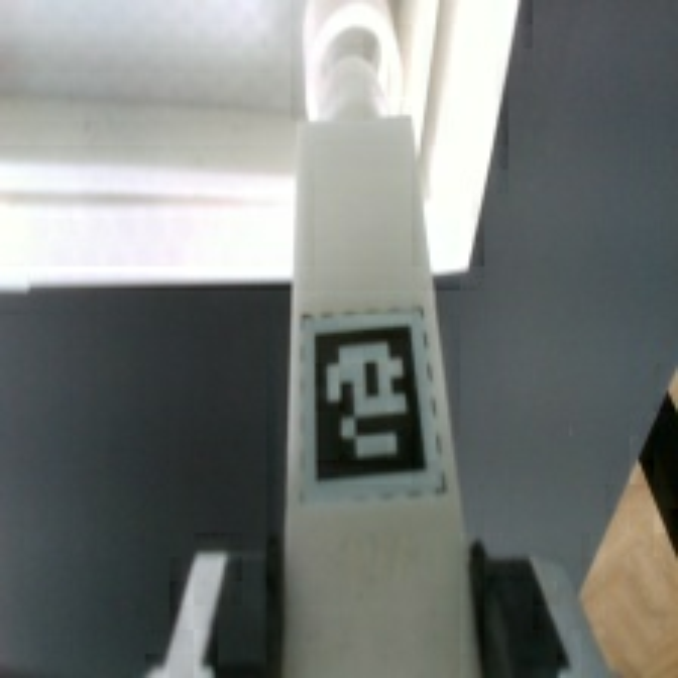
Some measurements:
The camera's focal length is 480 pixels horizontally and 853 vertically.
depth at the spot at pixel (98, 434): 25.2 centimeters
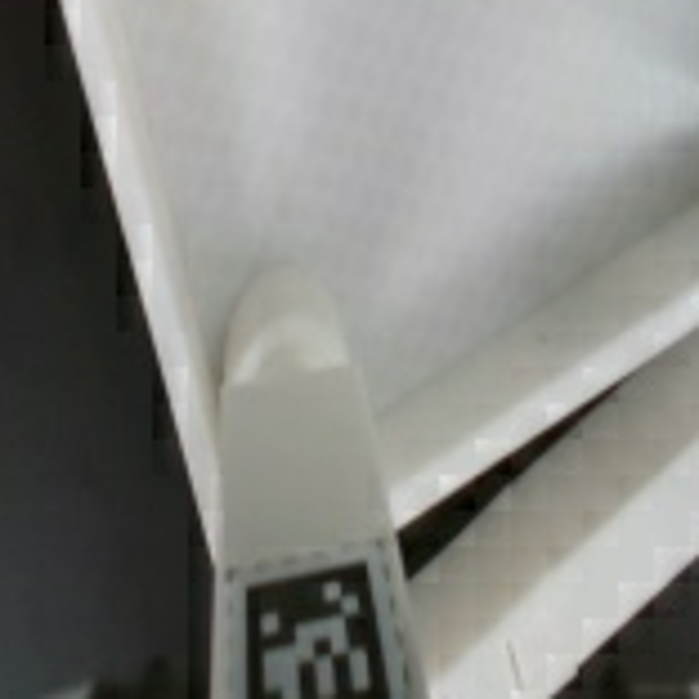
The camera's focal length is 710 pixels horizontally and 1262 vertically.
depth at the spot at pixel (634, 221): 20.7 centimeters
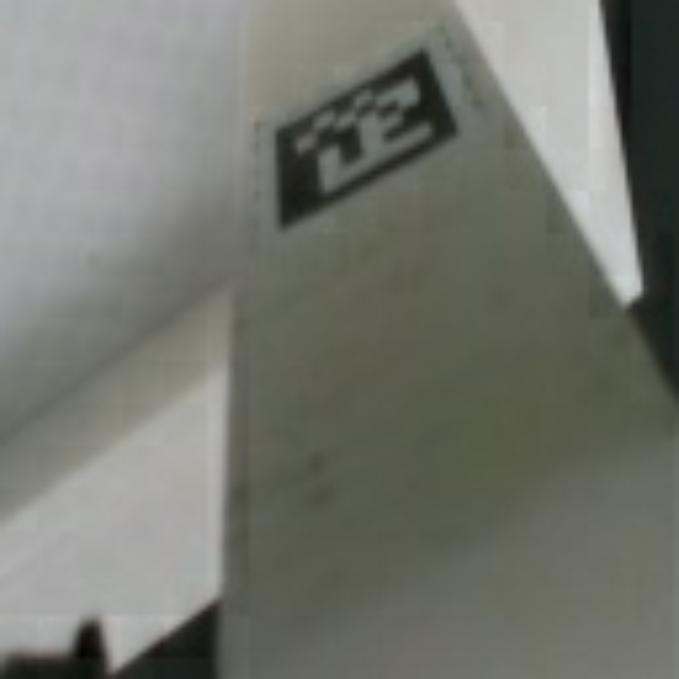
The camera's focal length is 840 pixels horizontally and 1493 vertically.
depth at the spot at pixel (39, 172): 18.1 centimeters
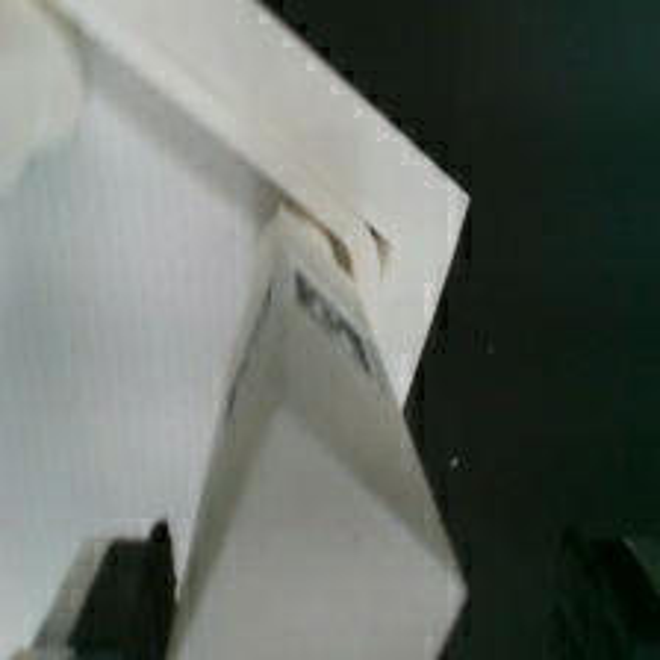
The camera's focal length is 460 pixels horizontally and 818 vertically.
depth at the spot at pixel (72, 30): 15.4 centimeters
